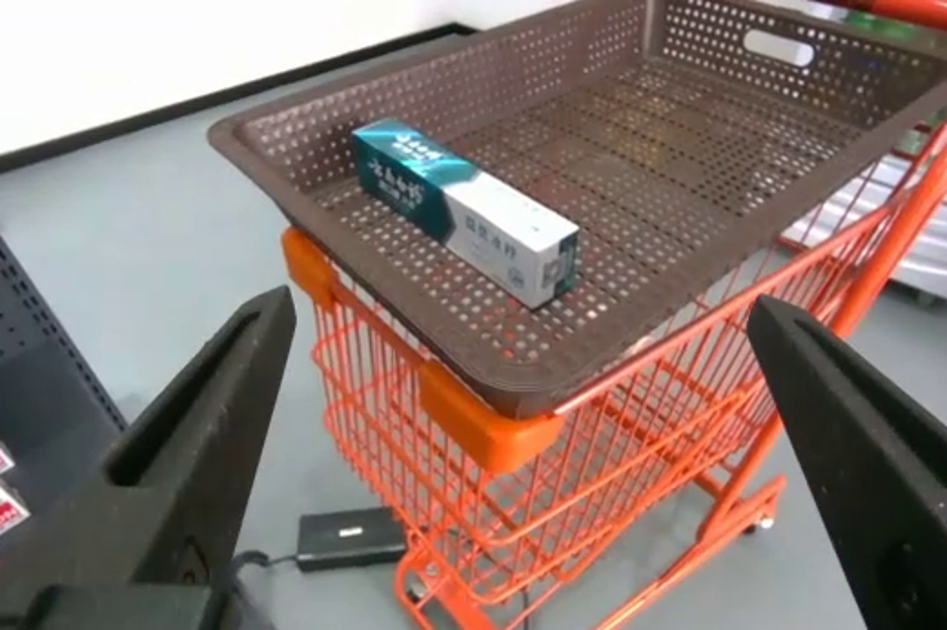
The distance between the lens and the box near (499,230) is 15.9 inches.
For the box near (499,230), the width is 2.5 inches.
